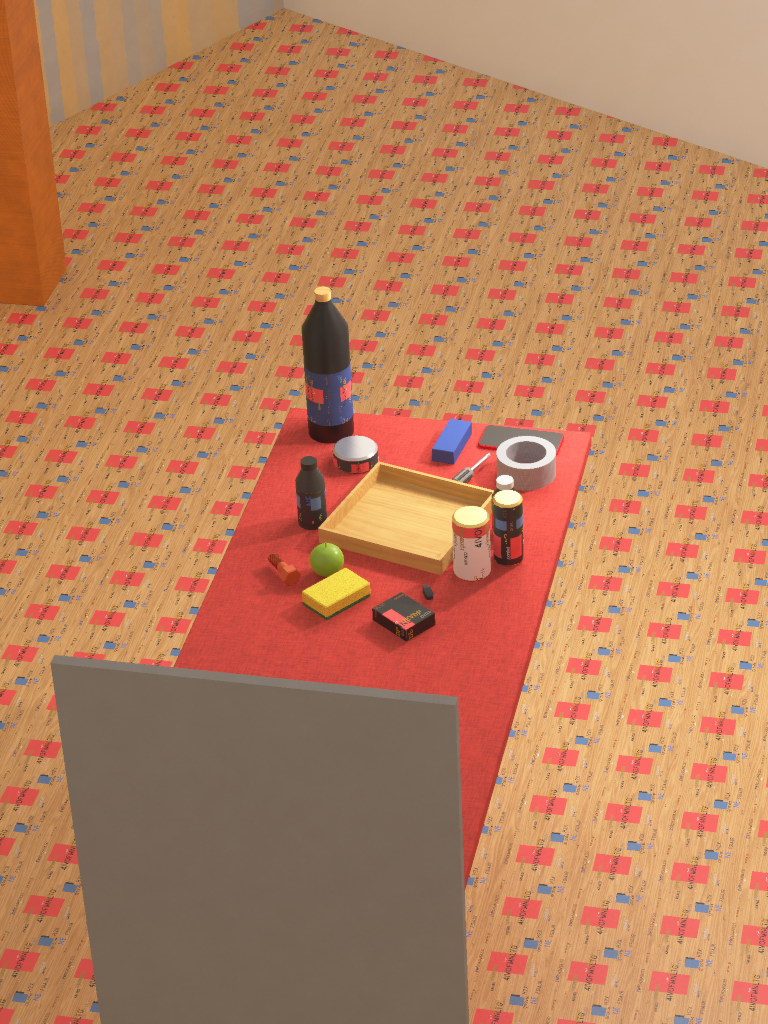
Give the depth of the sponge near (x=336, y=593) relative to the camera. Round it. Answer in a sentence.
The camera is separated from the sponge near (x=336, y=593) by 4.8 m.

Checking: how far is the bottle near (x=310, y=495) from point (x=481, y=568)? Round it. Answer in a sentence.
The distance from the bottle near (x=310, y=495) to point (x=481, y=568) is 0.4 m.

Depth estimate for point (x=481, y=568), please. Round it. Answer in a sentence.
From the viewpoint of this photo, point (x=481, y=568) is 4.9 m away.

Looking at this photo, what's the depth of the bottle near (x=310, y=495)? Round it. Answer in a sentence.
In camera coordinates, the bottle near (x=310, y=495) has a depth of 5.0 m.

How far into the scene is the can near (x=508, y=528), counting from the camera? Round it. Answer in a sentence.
The distance between the lens and the can near (x=508, y=528) is 4.9 m.

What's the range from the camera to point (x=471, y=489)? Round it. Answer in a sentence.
The camera is separated from point (x=471, y=489) by 5.1 m.

